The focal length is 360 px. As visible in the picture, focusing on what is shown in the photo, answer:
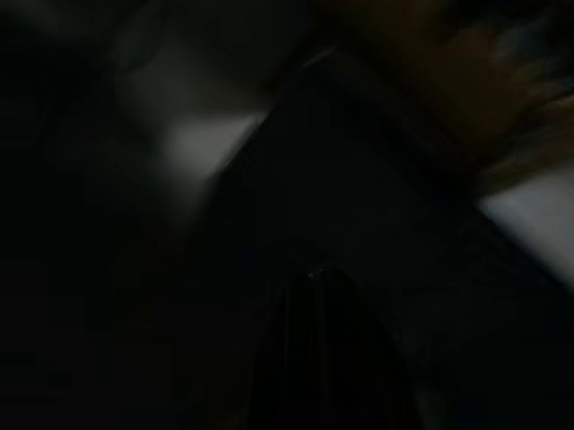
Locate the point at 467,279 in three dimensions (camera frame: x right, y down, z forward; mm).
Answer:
(293, 111, 585)

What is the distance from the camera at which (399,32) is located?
1.319ft

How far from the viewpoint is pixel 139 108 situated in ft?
2.876

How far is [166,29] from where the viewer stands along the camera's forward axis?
865 mm

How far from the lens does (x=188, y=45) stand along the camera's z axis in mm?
862

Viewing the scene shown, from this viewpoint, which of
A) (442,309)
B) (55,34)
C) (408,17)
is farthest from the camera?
(55,34)

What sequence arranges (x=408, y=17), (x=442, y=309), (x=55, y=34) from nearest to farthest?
(x=408, y=17), (x=442, y=309), (x=55, y=34)

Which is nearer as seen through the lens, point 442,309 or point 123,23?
point 442,309

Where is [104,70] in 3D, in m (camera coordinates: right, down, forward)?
(-0.440, -0.339, 0.873)

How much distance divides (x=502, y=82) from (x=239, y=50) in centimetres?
63.0

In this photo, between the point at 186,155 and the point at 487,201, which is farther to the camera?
the point at 186,155

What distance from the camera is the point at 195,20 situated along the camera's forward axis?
852 millimetres

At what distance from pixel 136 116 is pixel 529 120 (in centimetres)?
80.9

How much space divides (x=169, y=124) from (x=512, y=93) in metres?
0.740

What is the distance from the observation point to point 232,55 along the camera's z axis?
2.753 feet

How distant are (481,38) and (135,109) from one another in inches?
30.38

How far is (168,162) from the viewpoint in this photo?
2.828 ft

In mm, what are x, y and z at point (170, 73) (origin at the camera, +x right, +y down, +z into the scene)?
(-279, -330, 874)

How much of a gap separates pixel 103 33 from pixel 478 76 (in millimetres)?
861

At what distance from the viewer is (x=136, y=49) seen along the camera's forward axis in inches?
34.32

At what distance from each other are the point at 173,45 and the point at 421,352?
84.4 centimetres

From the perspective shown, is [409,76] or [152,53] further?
[152,53]

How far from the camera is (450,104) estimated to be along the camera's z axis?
39.7 centimetres
